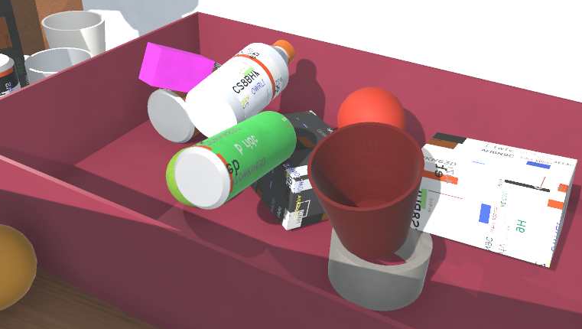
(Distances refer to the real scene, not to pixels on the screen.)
How far is point column 24, row 155 located from point column 297, row 41? Answer: About 36.1 centimeters apart.
The block at pixel column 173, row 68 farther than the can at pixel column 233, row 159 by? Answer: The block at pixel column 173, row 68 sits 18.8 centimeters further back.
closest to cam between point column 568, row 137 and point column 366, row 318? Answer: Looks like point column 366, row 318.
What distance separates point column 24, row 155 from the camera? Answer: Its depth is about 59.5 centimeters.
Is it the case that point column 307, row 61 lies farther from the camera than the bottle at pixel column 240, row 87? Answer yes or no. Answer: yes
How much extra distance from the camera does point column 524, row 265 have compared with point column 525, row 201? Answer: Just about 10.5 centimeters.
What's the distance to the cup at pixel column 368, row 180 from the camera position? Answer: Somewhere near 49.9 centimeters.
